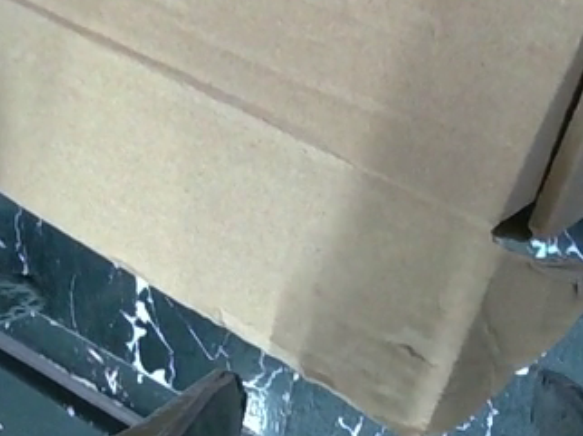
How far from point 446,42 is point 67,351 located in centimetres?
29.9

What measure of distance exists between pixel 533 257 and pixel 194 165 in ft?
0.263

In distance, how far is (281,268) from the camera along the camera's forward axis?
0.525ft

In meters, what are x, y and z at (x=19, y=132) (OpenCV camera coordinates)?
(-0.071, -0.022, 0.204)

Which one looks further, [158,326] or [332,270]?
[158,326]

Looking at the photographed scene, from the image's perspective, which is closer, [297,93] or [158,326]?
[297,93]

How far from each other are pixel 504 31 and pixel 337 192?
0.150ft

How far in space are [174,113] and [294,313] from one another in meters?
0.054

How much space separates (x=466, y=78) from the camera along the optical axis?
13.8cm

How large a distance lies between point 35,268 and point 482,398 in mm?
263

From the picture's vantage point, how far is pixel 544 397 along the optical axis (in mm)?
131

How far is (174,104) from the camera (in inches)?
6.80

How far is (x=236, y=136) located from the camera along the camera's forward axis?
0.537ft

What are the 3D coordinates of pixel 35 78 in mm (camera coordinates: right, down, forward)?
(-65, -35, 198)

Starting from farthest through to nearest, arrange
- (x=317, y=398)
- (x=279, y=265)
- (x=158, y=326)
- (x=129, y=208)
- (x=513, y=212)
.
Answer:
(x=158, y=326) > (x=317, y=398) > (x=129, y=208) > (x=279, y=265) > (x=513, y=212)

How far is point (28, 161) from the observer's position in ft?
0.667

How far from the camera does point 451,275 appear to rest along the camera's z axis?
0.137 meters

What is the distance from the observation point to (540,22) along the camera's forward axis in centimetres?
13.3

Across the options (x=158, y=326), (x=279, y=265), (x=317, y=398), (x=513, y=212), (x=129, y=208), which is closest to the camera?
(x=513, y=212)

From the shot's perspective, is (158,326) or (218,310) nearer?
(218,310)

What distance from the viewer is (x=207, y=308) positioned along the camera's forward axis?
17.4 cm

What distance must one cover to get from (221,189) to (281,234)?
0.061 ft

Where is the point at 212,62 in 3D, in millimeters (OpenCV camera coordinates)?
(-17, -34, 167)
